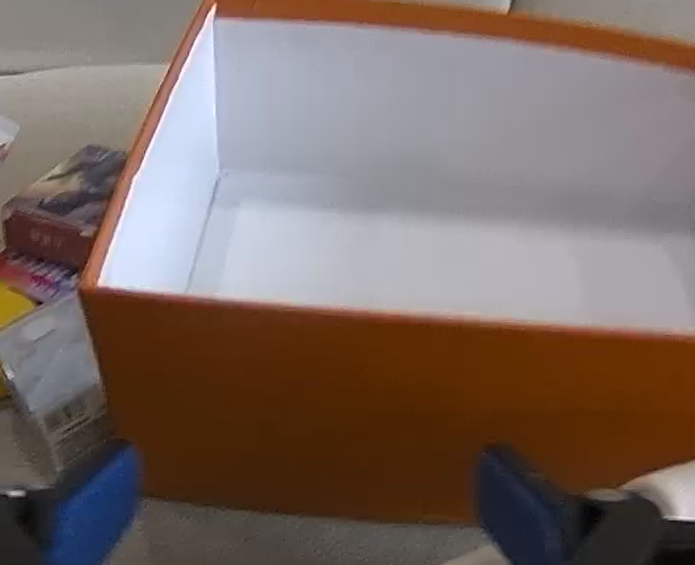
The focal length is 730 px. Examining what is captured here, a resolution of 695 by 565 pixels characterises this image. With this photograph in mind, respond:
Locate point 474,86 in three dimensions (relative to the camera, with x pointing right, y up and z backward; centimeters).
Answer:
(6.4, 9.9, -35.9)

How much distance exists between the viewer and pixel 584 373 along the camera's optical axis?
0.200m

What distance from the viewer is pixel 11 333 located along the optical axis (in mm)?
267

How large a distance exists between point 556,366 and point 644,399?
34 mm

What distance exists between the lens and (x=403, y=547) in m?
0.264

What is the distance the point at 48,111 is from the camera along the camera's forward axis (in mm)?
494

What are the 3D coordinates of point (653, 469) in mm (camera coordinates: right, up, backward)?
(105, -64, -233)

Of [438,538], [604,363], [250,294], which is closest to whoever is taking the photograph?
[604,363]

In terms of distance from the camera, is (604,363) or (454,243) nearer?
(604,363)

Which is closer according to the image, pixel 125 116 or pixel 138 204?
pixel 138 204

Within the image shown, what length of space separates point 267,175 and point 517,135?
13.9cm

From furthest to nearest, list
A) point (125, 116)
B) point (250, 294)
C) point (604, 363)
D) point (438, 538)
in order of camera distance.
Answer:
point (125, 116), point (250, 294), point (438, 538), point (604, 363)

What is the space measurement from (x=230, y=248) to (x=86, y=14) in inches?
12.26

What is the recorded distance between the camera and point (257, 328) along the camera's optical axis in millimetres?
195

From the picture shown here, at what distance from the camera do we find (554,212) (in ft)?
1.311

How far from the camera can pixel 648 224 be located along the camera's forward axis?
0.395m

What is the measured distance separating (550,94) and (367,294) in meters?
0.139

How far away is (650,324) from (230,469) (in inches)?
8.52

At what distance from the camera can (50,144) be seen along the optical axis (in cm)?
46.1

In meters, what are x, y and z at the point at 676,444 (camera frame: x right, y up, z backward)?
(0.109, -0.053, -0.222)

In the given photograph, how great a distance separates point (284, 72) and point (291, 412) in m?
0.203

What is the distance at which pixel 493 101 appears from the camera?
1.194ft
